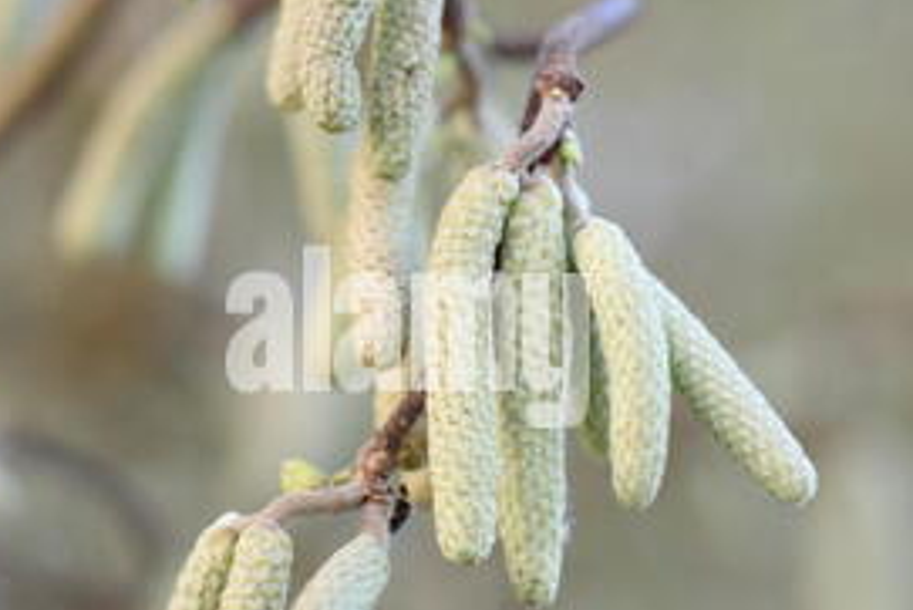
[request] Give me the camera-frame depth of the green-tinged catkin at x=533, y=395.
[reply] Close to 332mm.
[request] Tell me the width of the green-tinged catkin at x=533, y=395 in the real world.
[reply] About 6mm.
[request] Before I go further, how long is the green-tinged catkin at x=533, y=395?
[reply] Best guess, 39mm.
